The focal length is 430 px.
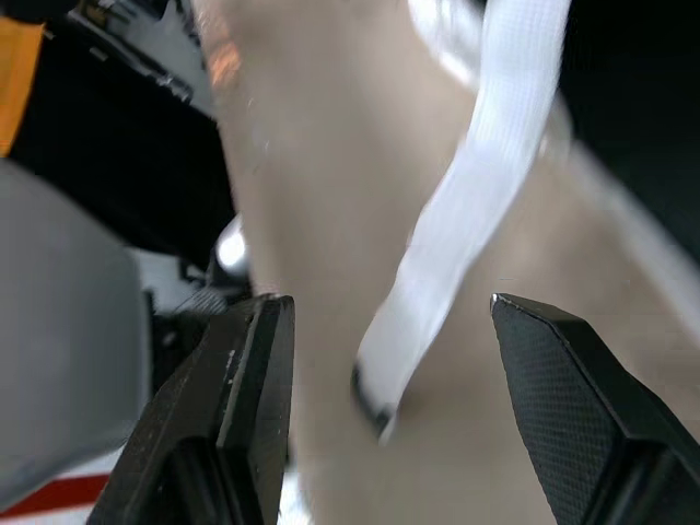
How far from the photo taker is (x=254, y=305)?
0.083 m

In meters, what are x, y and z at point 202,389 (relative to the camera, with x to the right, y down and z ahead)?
(-0.022, 0.019, 0.064)

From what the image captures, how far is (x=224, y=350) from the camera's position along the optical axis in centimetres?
7.1

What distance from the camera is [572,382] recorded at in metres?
0.069

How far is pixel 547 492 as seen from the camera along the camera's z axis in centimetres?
7.9

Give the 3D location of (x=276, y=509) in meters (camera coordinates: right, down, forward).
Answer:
(-0.012, 0.039, 0.068)

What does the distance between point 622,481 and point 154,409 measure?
6.8 centimetres

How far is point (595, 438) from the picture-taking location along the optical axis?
0.063 meters

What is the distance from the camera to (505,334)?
0.320 ft

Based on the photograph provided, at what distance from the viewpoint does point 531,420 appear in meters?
0.085

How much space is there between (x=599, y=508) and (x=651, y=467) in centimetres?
1.0

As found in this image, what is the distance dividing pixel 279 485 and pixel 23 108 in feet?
2.278

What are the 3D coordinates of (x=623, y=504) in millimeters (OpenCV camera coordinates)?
(39, 34, 60)

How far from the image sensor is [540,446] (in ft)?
0.265

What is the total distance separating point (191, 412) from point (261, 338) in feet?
0.055

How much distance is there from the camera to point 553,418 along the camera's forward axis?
0.246ft

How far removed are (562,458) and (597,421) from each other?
0.045ft
